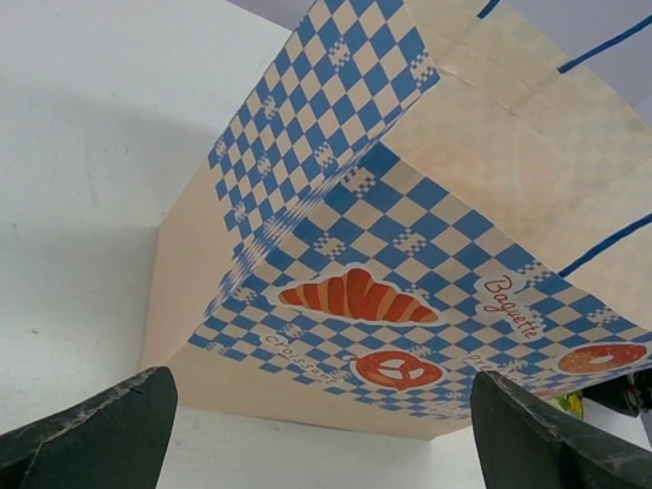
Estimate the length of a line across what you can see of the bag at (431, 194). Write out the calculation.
Real size ≈ 36.8 cm
Edge pixels: (153, 282), (646, 127)
Apparent size = √((646 − 153)² + (282 − 127)²) = 517 px
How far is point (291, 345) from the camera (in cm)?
31.5
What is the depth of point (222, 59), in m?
0.570
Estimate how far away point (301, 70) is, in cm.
28.8
